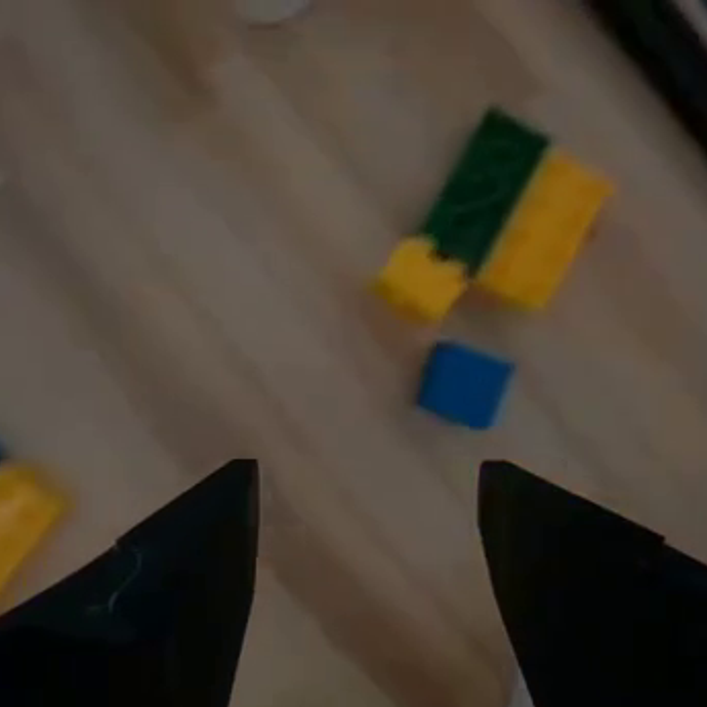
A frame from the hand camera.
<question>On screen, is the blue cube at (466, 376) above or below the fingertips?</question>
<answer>above</answer>
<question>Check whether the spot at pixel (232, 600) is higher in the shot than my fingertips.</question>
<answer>no</answer>
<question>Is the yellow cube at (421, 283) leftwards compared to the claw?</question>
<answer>no</answer>
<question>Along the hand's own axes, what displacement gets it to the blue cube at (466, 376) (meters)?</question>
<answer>right: 0.053, down: 0.041 and forward: 0.159</answer>
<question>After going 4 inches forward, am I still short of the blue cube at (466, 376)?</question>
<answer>yes</answer>
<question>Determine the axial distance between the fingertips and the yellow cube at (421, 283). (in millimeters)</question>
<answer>169</answer>
